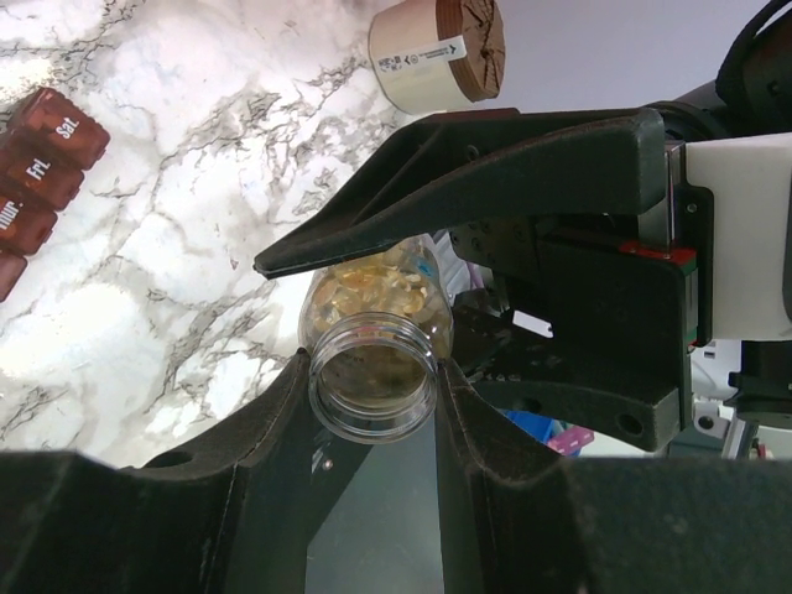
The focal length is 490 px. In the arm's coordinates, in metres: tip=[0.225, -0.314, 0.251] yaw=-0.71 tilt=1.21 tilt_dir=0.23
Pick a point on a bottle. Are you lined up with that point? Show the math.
Bottle: at (375, 318)
Where the gripper would land, going straight down: (378, 363)
Gap right in the picture ≈ -0.011 m
Gap up in the picture ≈ 0.014 m
Picture right, in the arm's axes = (cos(yaw), sin(yaw)) = (cos(-0.71), sin(-0.71)) = (0.758, -0.652)
Picture up, in the arm's axes = (-sin(yaw), cos(yaw)) = (0.652, 0.758)
Move = gap right * picture right + gap up * picture up = -0.011 * (0.758, -0.652) + 0.014 * (0.652, 0.758) = (0.001, 0.018) m
New position = tip + move = (0.225, -0.314) + (0.001, 0.018) = (0.226, -0.296) m
Length of the move = sqrt(0.001^2 + 0.018^2) = 0.018 m
Lined up (within 0.02 m)? 0.018 < 0.02, so yes
